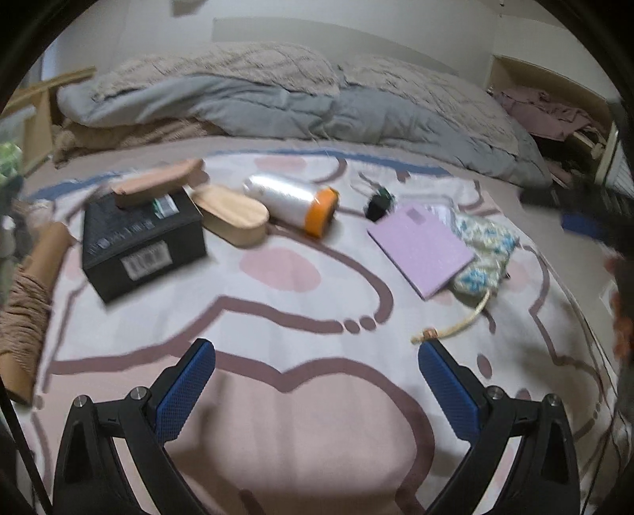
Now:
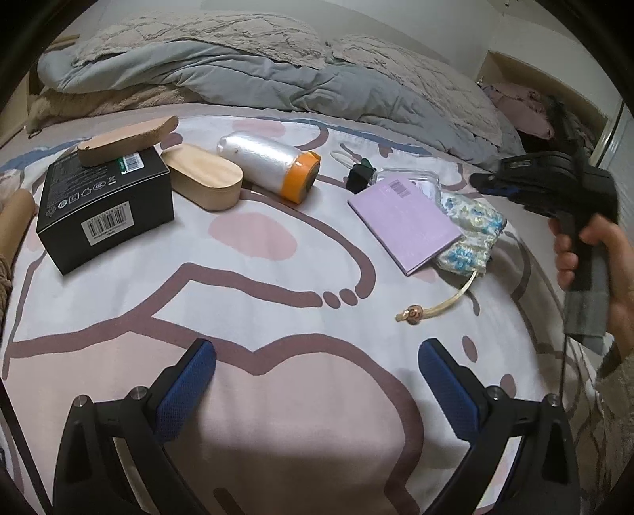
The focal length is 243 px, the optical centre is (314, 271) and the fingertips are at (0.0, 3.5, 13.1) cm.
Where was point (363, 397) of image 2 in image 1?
[378, 413]
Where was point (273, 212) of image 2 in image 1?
[297, 246]
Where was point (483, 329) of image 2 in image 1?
[499, 346]
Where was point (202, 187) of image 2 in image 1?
[231, 226]
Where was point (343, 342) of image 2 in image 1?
[361, 363]
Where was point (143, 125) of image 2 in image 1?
[171, 170]
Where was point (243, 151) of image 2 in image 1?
[267, 191]
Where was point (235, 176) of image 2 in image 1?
[261, 215]
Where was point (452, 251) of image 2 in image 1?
[467, 273]
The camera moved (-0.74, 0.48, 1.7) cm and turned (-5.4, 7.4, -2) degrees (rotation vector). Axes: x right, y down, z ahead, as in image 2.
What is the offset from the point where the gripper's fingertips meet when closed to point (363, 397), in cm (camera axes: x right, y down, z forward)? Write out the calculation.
Match in image 1: (378, 413)
Lens distortion: too large to triangulate
Estimated depth: about 11.1 cm
Right of the camera: about 2.5 cm
Down from the camera: about 6.5 cm
Offset = (right, down, depth) - fingertips = (2.5, 6.5, 11.1) - (0.0, 3.5, 13.1) = (2.5, 3.0, -2.0) cm
If I closed now, would that point be between the fingertips? no
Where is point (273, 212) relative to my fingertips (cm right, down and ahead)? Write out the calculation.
Match in image 1: (297, 246)
Lens distortion: small
Without the rotation = (297, 246) rotated by (5.4, -7.4, 2) degrees = (266, 221)
Parallax in y = 221 - 212 = 9 px, too small to triangulate
Estimated depth: about 18.3 cm
Right of the camera: about -3.2 cm
Down from the camera: about -4.6 cm
Offset = (right, down, depth) - fingertips = (-3.2, -4.6, 18.3) - (0.0, 3.5, 13.1) = (-3.2, -8.1, 5.2) cm
If I closed now, would that point be between the fingertips? no
